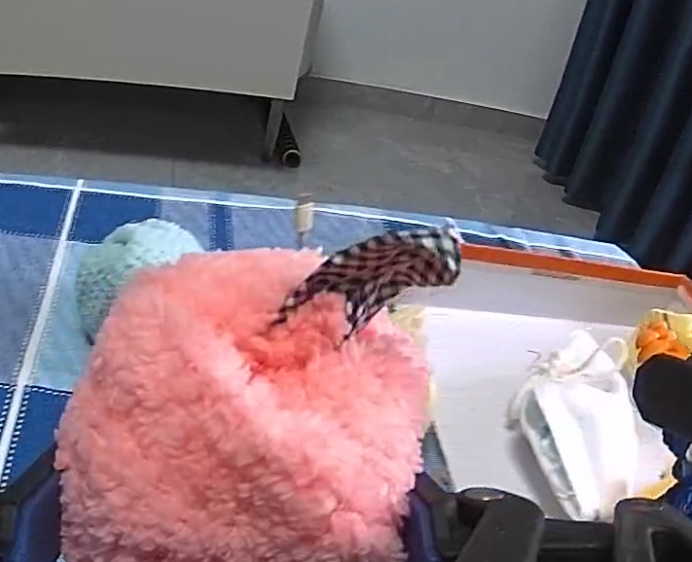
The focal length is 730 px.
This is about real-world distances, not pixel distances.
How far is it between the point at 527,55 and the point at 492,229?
1275mm

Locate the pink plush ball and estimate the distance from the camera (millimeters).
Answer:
(242,437), 113 millimeters

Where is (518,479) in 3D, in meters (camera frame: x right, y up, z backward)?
(0.084, -0.093, -0.334)

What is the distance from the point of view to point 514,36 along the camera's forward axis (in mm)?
1656

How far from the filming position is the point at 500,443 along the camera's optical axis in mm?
352

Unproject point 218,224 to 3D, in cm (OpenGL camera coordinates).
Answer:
(-8.2, 3.7, -46.7)

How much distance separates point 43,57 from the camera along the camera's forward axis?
3.515 feet

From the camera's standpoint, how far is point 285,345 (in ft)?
0.412

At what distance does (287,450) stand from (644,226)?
4.320 ft

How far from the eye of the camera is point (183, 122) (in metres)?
1.420

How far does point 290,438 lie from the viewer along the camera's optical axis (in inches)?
4.51

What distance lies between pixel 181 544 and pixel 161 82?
44.48 inches

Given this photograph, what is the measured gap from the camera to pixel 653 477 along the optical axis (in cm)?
33.7

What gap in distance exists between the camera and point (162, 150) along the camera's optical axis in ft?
4.323

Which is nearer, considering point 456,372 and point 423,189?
point 456,372

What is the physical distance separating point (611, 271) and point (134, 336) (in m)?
0.397

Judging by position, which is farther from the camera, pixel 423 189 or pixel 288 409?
pixel 423 189

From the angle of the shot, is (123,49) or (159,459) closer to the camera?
(159,459)
